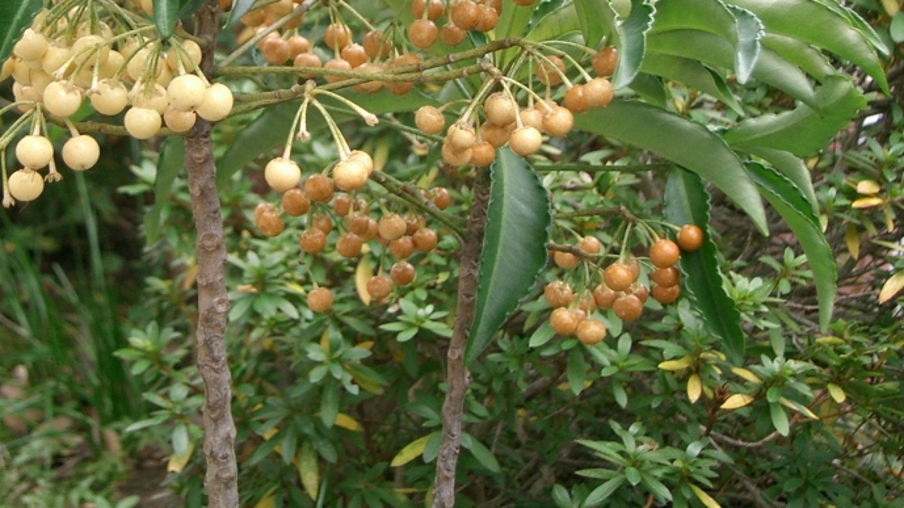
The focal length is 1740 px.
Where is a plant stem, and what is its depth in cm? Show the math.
Location: (461, 347)
Opposite edges: (440, 507), (482, 168)
Apparent size = √((482 − 440)² + (507 − 168)²) = 342 px
Actual size ≈ 14.9 cm
Depth = focal length × actual size ÷ apparent size = 1740 × 14.9 ÷ 342 = 75.8 cm
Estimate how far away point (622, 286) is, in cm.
71.6
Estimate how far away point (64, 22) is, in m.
0.692
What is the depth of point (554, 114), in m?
0.654
